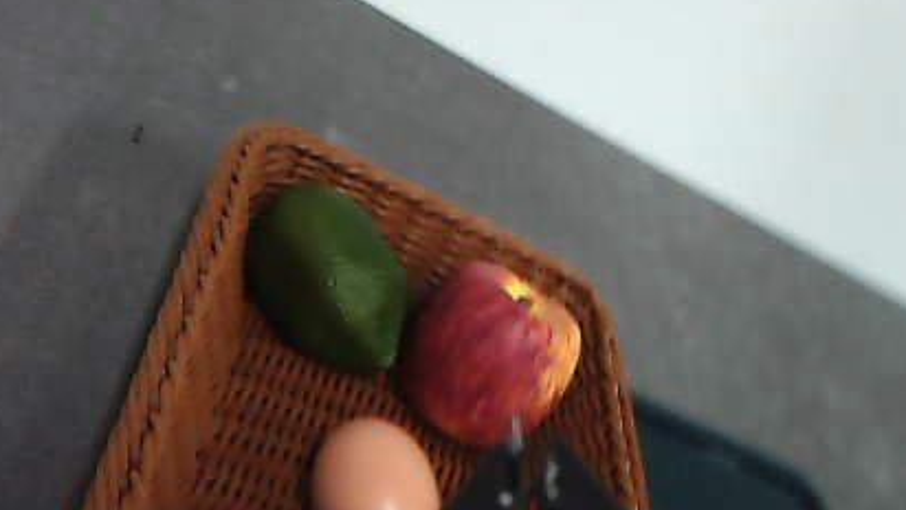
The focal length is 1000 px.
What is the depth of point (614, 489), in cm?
39.8
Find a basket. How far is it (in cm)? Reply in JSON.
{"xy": [227, 409], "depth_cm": 37.5}
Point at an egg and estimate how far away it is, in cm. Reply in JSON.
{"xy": [372, 475], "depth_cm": 34.2}
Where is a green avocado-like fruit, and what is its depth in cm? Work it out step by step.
Position in the image: (328, 282)
Edges: (268, 204), (392, 358)
Size in pixels = sqrt((392 - 268)^2 + (358 - 204)^2) = 198 px
Actual size: about 8.0 cm
Depth = focal length * actual size / size in pixels = 1000 * 8.0 / 198 = 40.4 cm
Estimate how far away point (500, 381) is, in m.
0.397
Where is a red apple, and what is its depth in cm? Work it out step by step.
Position in the image: (491, 355)
Edges: (442, 429), (531, 288)
Size in pixels = sqrt((531 - 442)^2 + (429 - 288)^2) = 167 px
Actual size: about 6.9 cm
Depth = focal length * actual size / size in pixels = 1000 * 6.9 / 167 = 41.3 cm
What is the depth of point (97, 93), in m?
0.482
